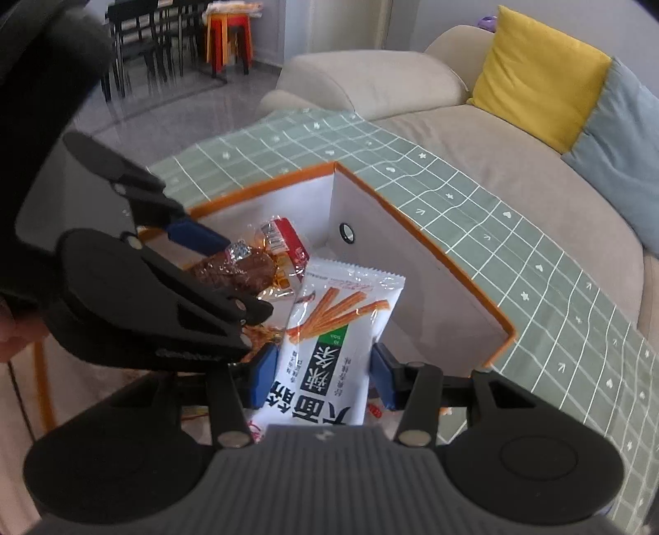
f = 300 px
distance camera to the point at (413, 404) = 7.1 centimeters
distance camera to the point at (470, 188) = 47.7 centimeters
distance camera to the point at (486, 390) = 7.4 centimeters
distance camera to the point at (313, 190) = 28.1 centimeters
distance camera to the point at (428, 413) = 6.6 centimeters
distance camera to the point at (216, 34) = 160.7 centimeters
